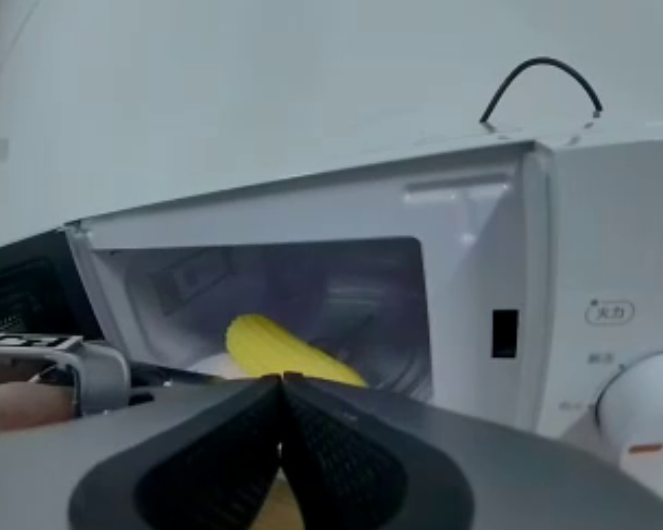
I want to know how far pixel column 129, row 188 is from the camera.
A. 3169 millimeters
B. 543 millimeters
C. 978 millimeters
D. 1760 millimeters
C
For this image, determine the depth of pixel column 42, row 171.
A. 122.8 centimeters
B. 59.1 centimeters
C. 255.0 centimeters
A
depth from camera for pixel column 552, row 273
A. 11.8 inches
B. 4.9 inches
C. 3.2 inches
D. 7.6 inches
C
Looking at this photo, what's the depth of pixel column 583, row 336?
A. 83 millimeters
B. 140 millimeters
A
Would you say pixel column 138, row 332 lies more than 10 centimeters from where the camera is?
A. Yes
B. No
A
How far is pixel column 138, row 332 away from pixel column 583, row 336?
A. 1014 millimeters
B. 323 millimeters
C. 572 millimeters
B
